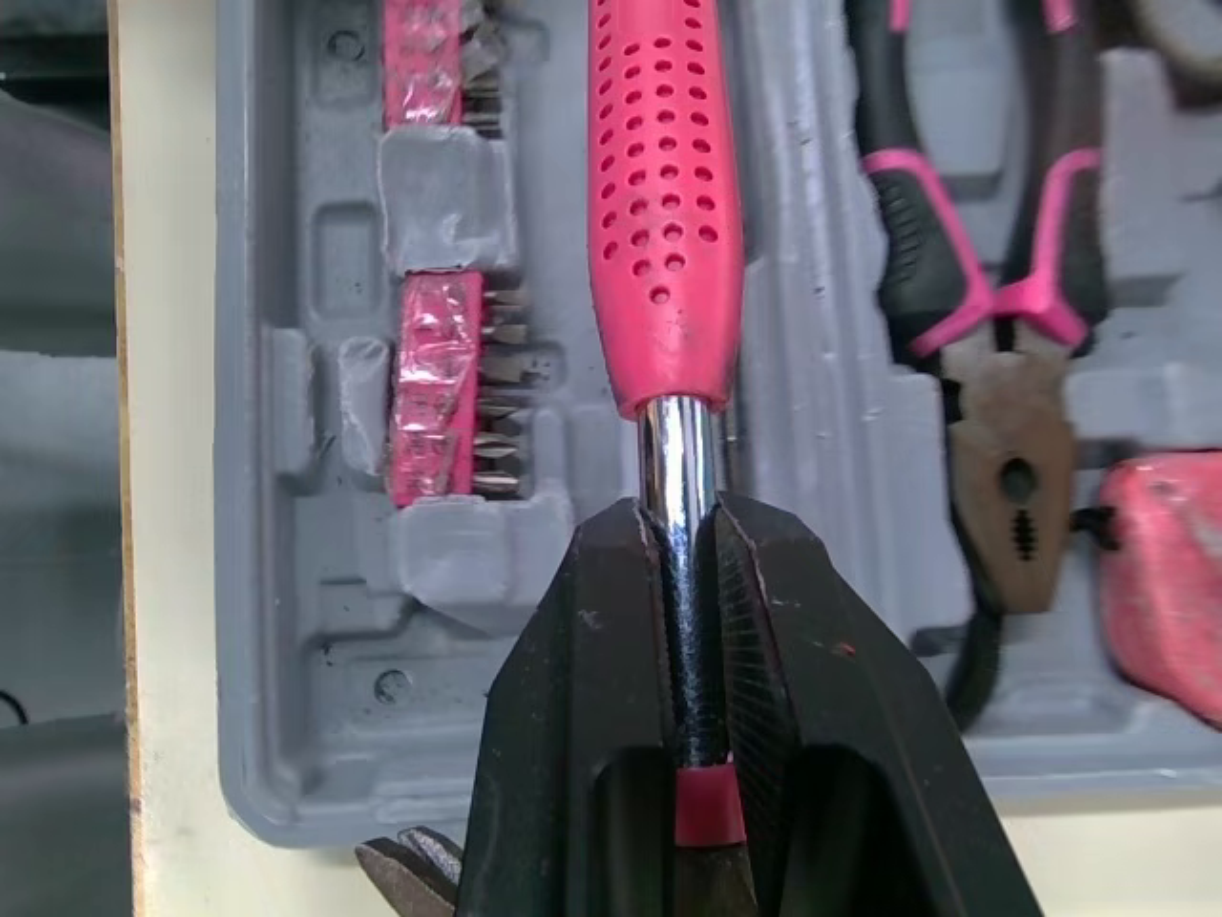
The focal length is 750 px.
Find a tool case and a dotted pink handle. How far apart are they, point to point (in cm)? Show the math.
Tool case: pixel (371, 612), depth ≈ 14.7 cm
Dotted pink handle: pixel (663, 180), depth ≈ 10.6 cm
Difference across the image ≈ 8.9 cm
Depth difference = 14.7 - 10.6 = 4.1 cm
Straight-line distance = √(difference across the image² + depth difference²) = √(8.9² + 4.1²) = 9.8 cm
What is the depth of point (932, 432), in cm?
15.1
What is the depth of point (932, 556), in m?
0.147
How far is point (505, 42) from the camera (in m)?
0.169
